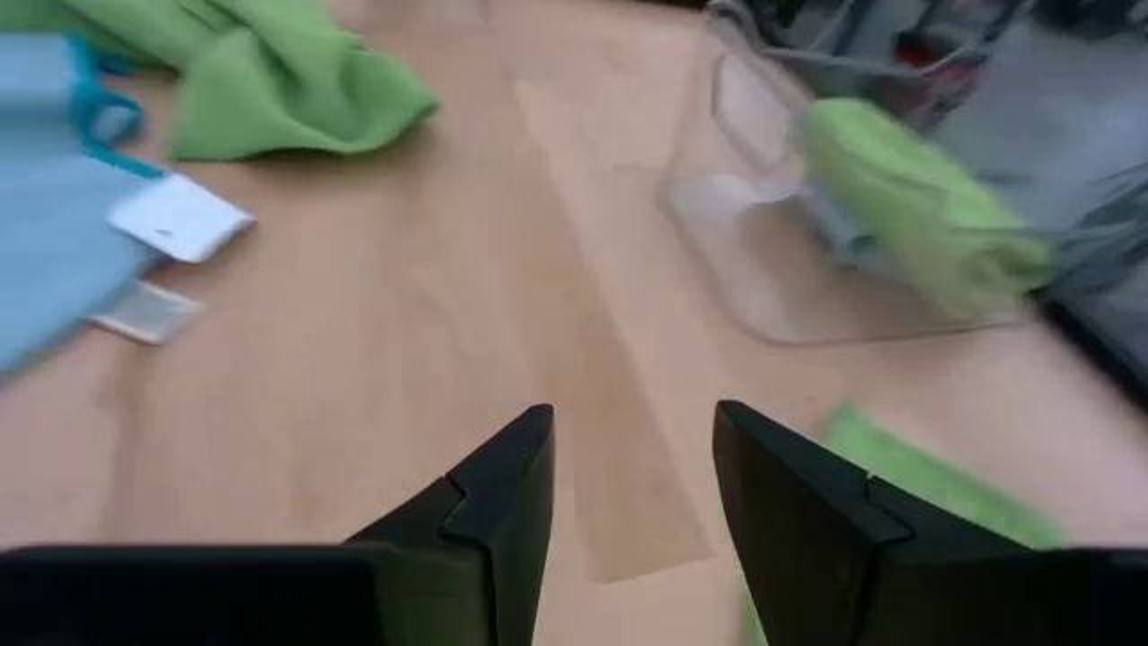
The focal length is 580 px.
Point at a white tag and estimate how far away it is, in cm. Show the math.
Pixel: (173, 216)
Edges: (136, 193), (223, 243)
Size in the image = sqrt((223 - 136)**2 + (243 - 193)**2) = 100 px
Physical size ~ 3.9 cm
Depth = focal length * physical size / size in the image = 580 * 3.9 / 100 = 22.6 cm
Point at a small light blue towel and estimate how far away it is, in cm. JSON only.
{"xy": [74, 261], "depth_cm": 21.9}
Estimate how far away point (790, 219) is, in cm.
38.6
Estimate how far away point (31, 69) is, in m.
0.271
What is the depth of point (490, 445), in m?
0.085
